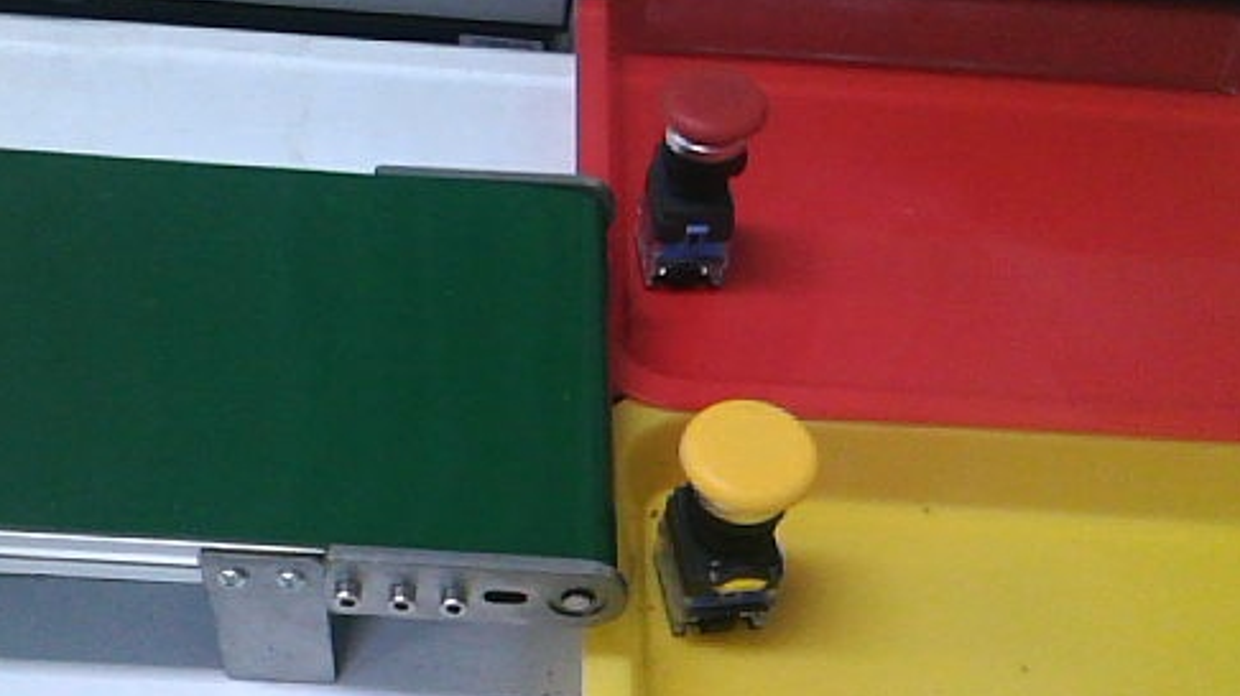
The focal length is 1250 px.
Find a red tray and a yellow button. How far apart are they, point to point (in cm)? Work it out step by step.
Red tray: pixel (1016, 200), depth: about 51.6 cm
Yellow button: pixel (748, 455), depth: about 34.1 cm
Gap in the image plane: about 18.5 cm
Depth gap = 51.6 - 34.1 = 17.5 cm
Straight-line distance = sqrt(gap in the image plane^2 + depth gap^2) = sqrt(18.5^2 + 17.5^2) = 25.5 cm
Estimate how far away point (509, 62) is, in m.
0.566
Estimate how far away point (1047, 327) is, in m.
0.475
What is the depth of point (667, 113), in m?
0.431
